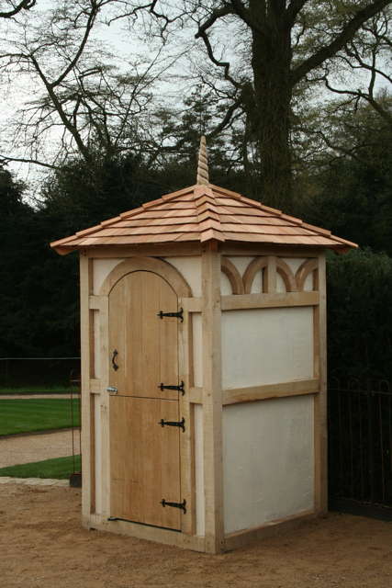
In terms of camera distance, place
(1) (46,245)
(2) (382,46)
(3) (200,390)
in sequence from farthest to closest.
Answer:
(1) (46,245) → (2) (382,46) → (3) (200,390)

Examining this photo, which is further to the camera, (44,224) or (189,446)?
(44,224)

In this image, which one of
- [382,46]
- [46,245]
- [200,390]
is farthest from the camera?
[46,245]

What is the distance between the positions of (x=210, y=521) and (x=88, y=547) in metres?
1.26

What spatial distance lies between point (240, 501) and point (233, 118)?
13.5 m

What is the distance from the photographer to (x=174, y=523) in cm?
741

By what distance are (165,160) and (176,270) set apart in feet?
51.2

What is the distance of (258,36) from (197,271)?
10144 mm

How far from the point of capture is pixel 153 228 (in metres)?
7.56

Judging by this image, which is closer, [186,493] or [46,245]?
[186,493]

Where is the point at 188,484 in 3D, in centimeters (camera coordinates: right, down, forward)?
(-7, 170, 729)

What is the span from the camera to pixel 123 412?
25.6 feet

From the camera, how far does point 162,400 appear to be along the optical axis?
24.6 ft

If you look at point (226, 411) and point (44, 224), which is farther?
point (44, 224)

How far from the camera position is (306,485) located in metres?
8.09

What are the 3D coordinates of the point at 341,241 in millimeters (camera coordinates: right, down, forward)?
(1453, -529, 8172)

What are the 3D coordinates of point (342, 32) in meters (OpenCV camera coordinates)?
(3.19, -5.68, 17.75)

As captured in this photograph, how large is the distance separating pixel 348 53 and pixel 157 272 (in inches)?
591

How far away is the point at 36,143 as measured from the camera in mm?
21578

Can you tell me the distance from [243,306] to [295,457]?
5.45 feet

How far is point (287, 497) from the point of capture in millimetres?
7895

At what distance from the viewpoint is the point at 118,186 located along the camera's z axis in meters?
28.6

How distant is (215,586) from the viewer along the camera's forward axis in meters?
6.33
